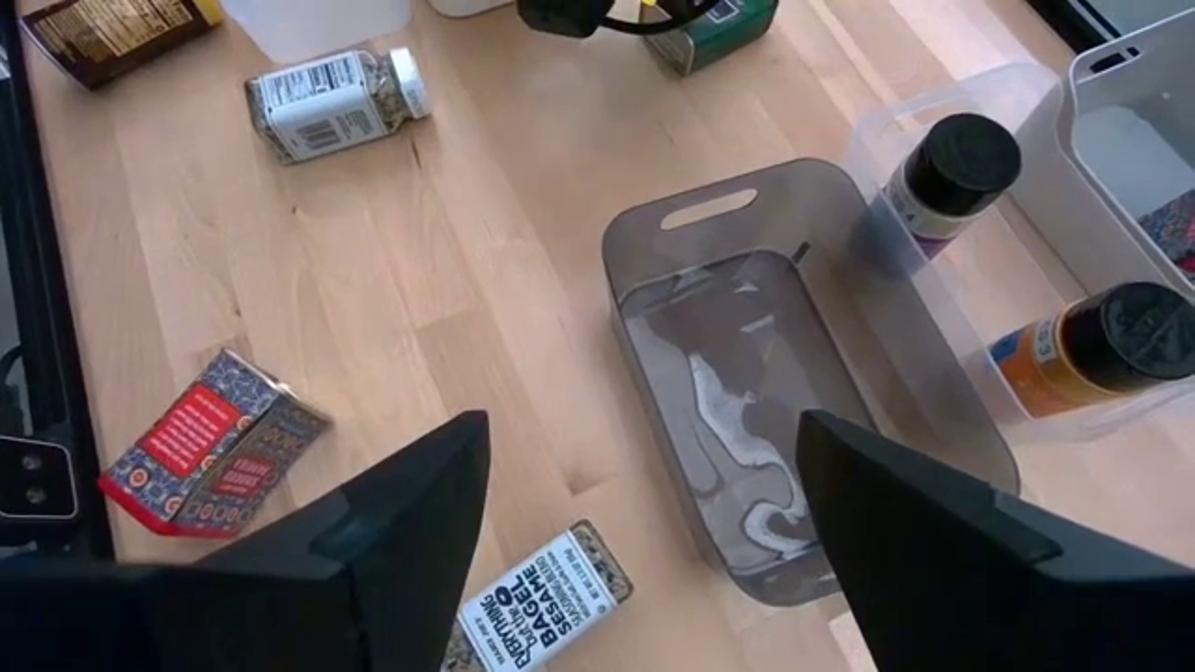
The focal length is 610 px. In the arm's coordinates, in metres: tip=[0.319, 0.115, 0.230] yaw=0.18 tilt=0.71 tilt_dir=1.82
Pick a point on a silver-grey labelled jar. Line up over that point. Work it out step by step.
Silver-grey labelled jar: pixel (544, 602)
Where the gripper would land: (636, 522)
Gap right in the image ~ -0.044 m
Gap up in the image ~ -0.038 m
Image right, in the arm's axes = (cos(yaw), sin(yaw)) = (cos(0.18), sin(0.18)) = (0.984, 0.179)
Image up, in the arm's axes = (-sin(yaw), cos(yaw)) = (-0.179, 0.984)
Move = gap right * image right + gap up * image up = -0.044 * (0.984, 0.179) + (-0.038) * (-0.179, 0.984) = (-0.036, -0.045) m
Target = tip + move = (0.319, 0.115) + (-0.036, -0.045) = (0.283, 0.070) m
Length of the move = sqrt((-0.036)**2 + (-0.045)**2) = 0.058 m
Lined up to begin with (within 0.02 m)? 0.058 >= 0.02, so no
